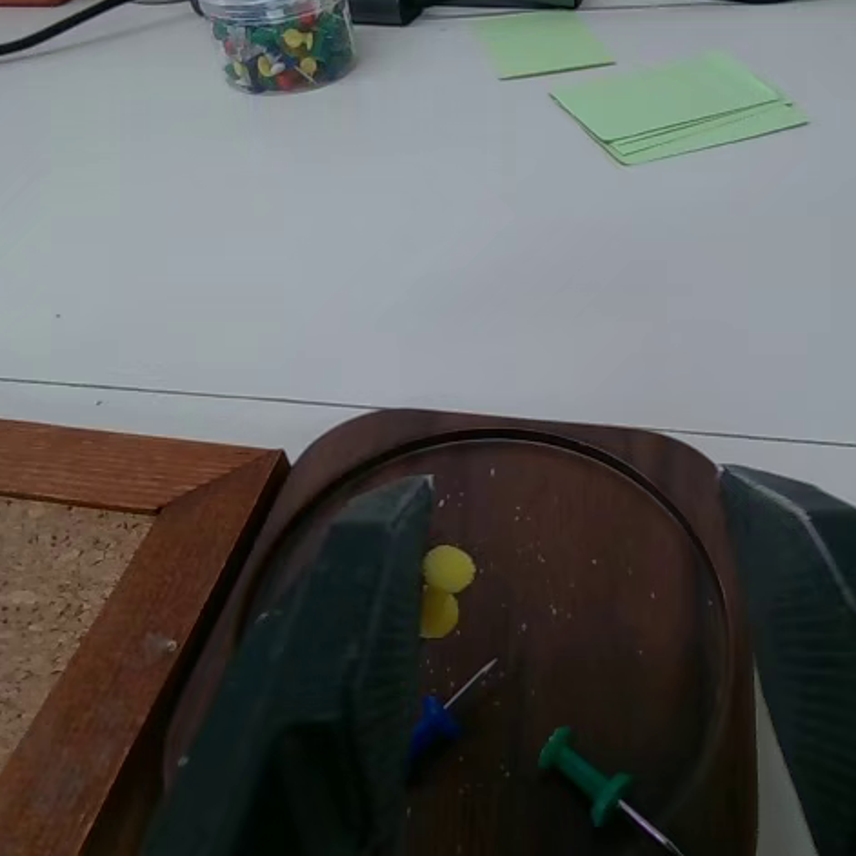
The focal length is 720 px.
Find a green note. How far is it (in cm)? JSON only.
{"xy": [538, 42], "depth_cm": 35.2}
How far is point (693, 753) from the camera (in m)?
0.11
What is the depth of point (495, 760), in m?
0.12
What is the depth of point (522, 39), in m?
0.35
